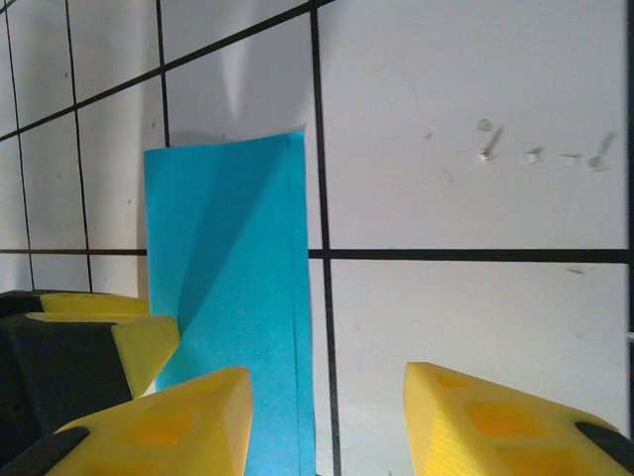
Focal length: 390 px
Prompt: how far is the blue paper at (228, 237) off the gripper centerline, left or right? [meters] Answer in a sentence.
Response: The sideways correction needed to align the end effector with the blue paper at (228, 237) is 0.045 m to the left.

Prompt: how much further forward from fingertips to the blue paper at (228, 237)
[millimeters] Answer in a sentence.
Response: In the pointing direction, the distance still to close between the jaws and the blue paper at (228, 237) is 101 mm.

